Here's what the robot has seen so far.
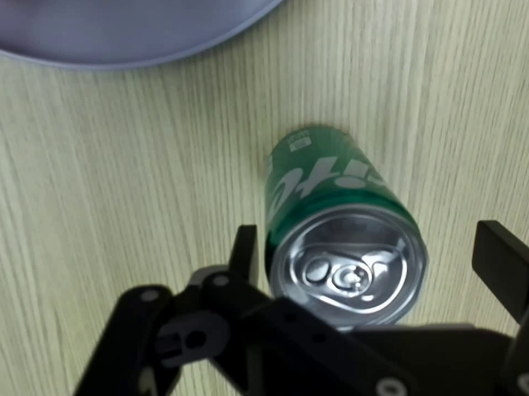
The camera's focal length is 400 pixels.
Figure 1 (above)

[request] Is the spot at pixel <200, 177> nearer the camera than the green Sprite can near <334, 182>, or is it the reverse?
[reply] the green Sprite can near <334, 182>
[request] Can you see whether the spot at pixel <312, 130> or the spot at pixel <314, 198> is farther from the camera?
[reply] the spot at pixel <312, 130>
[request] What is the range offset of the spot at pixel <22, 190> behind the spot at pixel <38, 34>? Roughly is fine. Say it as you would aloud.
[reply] four centimetres
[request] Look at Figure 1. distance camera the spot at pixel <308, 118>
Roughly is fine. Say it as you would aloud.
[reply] twenty-two centimetres
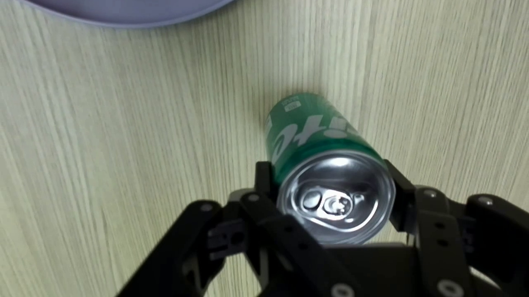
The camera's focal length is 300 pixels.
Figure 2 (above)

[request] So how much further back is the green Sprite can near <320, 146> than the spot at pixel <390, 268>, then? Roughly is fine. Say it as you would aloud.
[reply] five centimetres
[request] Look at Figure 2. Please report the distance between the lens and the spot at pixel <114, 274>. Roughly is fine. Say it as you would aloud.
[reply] twenty-nine centimetres
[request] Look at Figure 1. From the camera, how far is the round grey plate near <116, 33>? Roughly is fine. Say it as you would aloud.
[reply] nineteen centimetres
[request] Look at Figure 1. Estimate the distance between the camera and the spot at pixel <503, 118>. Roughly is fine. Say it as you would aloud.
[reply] twenty-two centimetres
